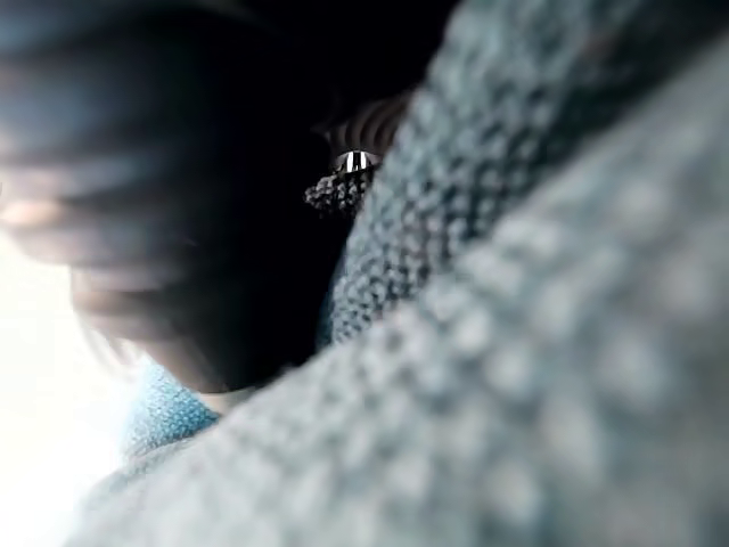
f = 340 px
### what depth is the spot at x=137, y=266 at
5.7 cm

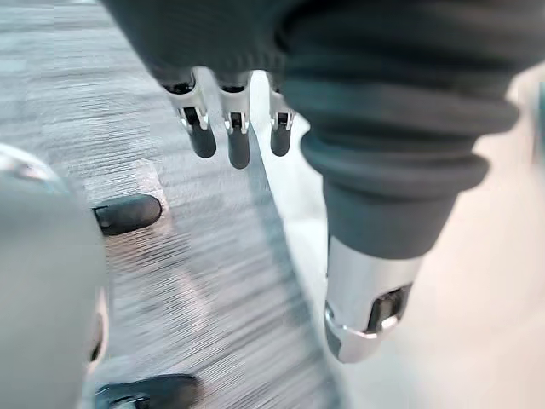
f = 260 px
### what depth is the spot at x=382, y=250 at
6.1 cm

